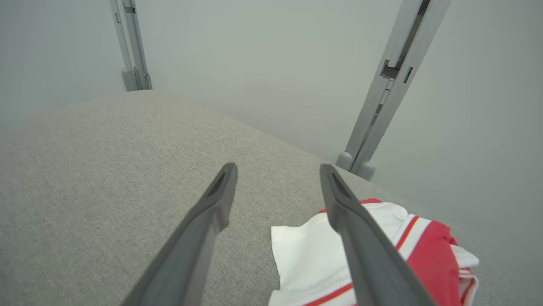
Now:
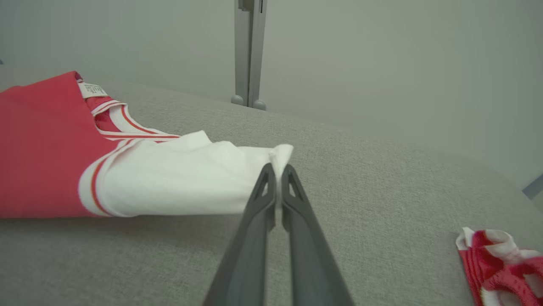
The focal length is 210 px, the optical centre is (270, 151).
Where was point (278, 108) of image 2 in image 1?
[389, 176]
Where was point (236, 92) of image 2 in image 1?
[347, 150]
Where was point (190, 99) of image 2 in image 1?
hidden
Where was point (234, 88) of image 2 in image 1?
[346, 144]
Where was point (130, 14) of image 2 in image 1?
[267, 61]
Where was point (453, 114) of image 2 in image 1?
out of view
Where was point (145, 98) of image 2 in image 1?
[291, 164]
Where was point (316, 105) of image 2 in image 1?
[440, 186]
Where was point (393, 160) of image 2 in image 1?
out of view
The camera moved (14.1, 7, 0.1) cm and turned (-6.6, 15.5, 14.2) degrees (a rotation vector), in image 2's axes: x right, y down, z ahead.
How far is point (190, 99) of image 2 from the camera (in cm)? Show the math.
In image 1: hidden, so can't triangulate
Estimated depth: about 35.3 cm
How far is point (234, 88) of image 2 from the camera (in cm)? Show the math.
In image 1: (346, 144)
Lens distortion: small
With the camera's turn undone = (346, 144) rotated by (6.6, -15.5, -14.2) degrees = (281, 110)
Parallax in x = 281 - 234 = 47 px
Pixels from centre = 281 - 270 = 11 px
Depth = (focal length * move right - pixels from centre * move ahead) / parallax = (210 * 14.1 - 11 * 0.1) / 47 = (2961 - 1.1) / 47 = 2959.9 / 47 = 63.0 cm
